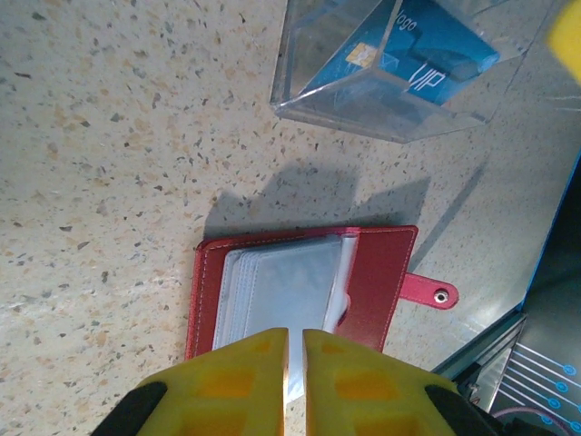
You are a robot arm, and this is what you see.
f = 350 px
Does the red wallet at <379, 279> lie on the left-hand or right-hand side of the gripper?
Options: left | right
right

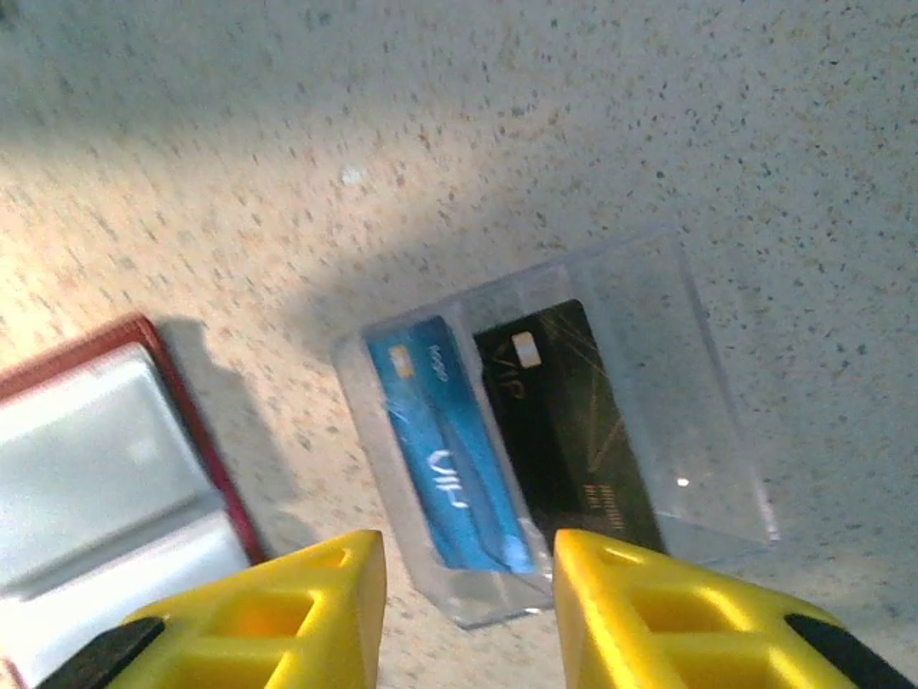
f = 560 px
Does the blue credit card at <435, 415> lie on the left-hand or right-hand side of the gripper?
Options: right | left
left

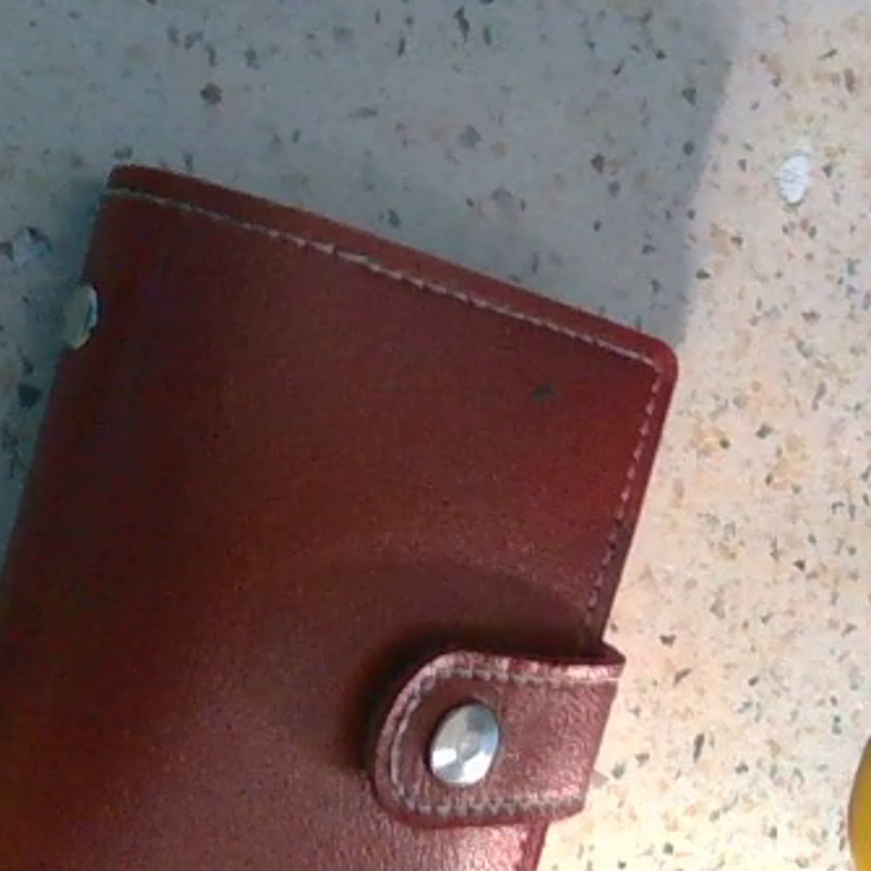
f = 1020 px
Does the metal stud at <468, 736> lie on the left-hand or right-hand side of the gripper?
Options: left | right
right

